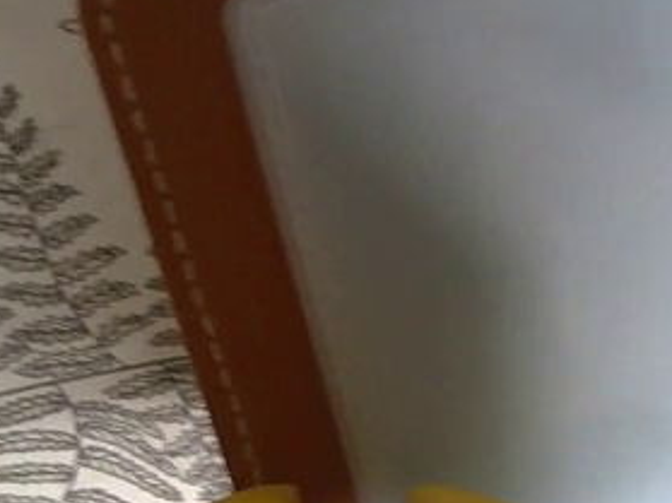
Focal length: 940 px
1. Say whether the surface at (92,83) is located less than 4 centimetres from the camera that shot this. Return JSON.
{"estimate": false}
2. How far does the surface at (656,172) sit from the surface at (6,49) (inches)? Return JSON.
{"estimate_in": 2.6}
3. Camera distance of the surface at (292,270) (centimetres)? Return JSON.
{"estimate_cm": 9.5}
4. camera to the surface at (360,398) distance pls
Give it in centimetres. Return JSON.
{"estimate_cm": 10.0}
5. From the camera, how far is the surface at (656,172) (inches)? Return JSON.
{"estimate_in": 3.7}
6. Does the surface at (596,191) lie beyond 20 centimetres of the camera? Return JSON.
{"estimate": false}
